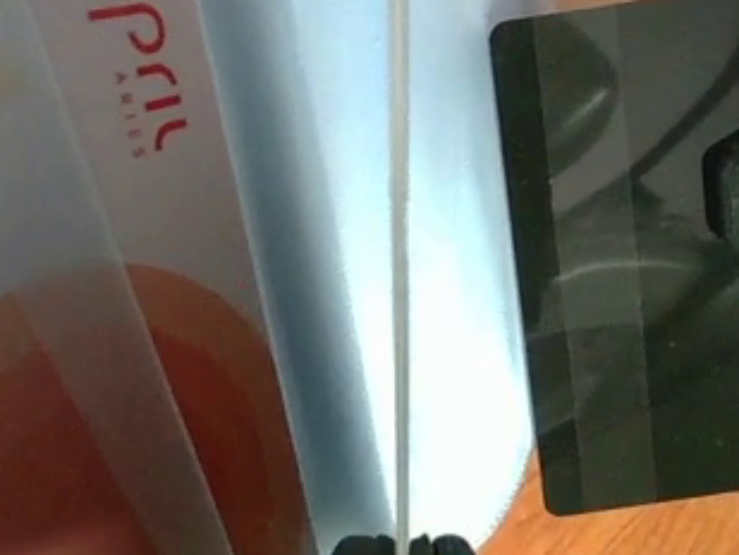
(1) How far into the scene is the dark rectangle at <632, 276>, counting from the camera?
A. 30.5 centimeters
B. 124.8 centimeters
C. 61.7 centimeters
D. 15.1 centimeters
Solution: D.
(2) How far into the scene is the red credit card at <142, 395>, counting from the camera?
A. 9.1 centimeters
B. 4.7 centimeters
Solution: A.
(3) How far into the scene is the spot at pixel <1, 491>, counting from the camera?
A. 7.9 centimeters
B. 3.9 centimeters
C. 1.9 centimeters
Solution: A.
